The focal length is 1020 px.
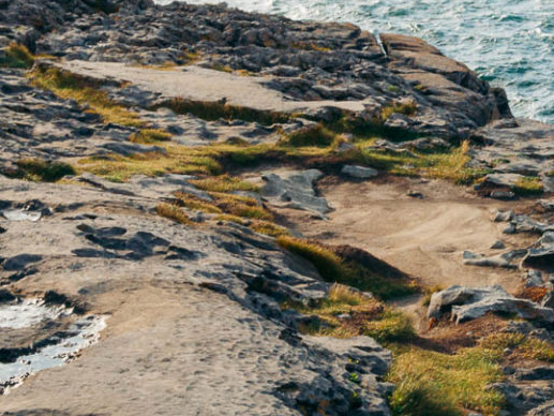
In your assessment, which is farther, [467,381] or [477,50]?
[477,50]

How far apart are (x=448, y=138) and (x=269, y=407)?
19526 mm

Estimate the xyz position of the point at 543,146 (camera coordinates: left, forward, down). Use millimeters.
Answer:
(-7711, 28986, -1836)

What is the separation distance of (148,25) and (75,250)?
24.1m

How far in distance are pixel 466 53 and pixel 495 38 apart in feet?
10.5

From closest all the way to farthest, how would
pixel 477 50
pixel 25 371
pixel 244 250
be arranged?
pixel 25 371, pixel 244 250, pixel 477 50

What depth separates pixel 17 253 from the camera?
48.1 feet

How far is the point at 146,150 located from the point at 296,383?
14.3 m

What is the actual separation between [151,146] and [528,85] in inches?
1072

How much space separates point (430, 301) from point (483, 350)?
2.38 m

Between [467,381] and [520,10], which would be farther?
[520,10]

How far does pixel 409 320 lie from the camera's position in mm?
17167

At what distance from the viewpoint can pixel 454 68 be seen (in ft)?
125

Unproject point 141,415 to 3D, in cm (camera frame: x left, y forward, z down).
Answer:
(131, 1027, 205)

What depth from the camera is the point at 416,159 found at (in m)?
27.1

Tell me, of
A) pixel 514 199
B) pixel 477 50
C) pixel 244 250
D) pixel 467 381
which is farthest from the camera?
pixel 477 50

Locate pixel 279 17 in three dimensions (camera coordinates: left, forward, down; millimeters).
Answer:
(-225, 42850, -7668)

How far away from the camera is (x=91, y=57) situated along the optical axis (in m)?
33.4

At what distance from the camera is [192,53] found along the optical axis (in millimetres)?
35350

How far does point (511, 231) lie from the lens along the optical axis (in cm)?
2226

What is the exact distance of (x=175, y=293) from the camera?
533 inches

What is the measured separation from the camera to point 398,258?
20922 millimetres
